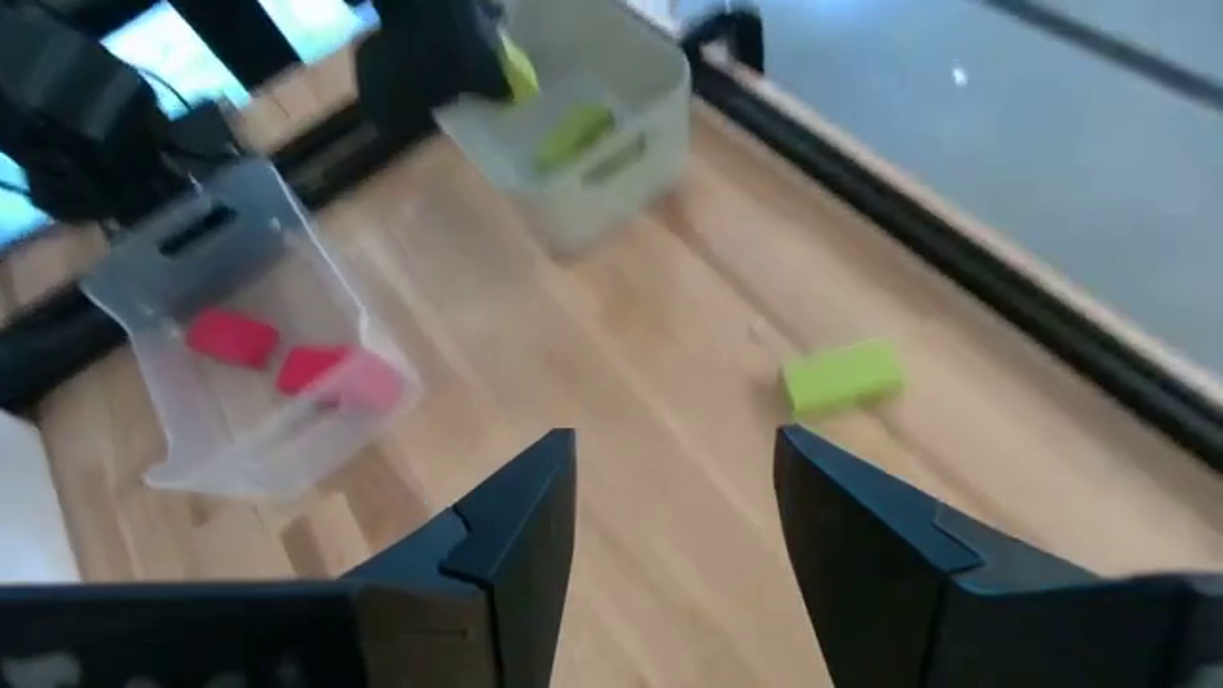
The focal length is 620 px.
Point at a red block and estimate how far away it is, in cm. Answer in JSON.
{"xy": [232, 337], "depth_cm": 42.7}
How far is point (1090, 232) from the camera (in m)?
1.295
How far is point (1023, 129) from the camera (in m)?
1.438
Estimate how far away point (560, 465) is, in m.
0.090
